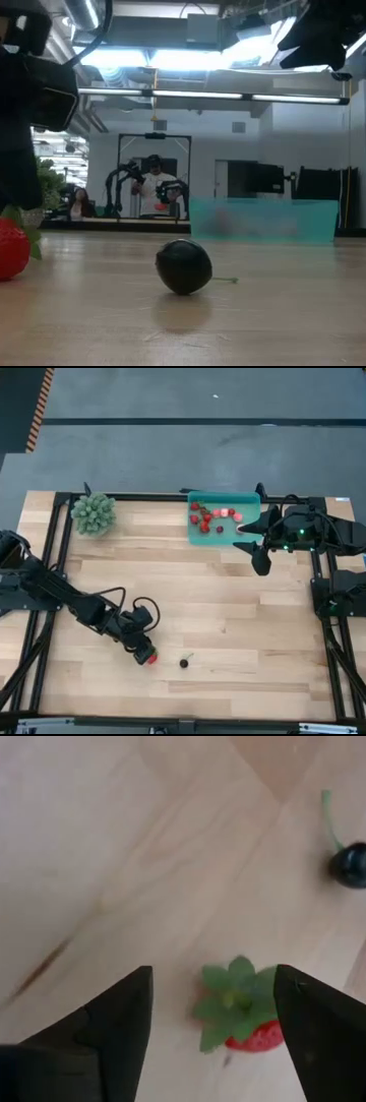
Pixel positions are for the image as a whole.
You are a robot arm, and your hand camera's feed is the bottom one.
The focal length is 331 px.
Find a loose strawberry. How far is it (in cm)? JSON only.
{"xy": [242, 1013], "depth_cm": 12.3}
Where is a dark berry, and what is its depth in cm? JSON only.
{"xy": [355, 865], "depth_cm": 16.0}
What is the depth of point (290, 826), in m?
0.160
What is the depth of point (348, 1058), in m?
0.066
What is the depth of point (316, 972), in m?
0.171
